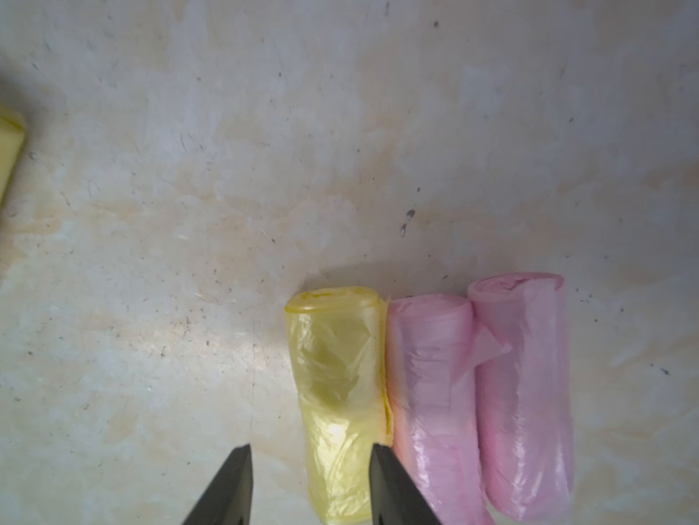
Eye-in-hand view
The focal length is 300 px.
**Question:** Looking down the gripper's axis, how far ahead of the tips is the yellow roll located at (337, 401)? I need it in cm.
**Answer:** 2.7 cm

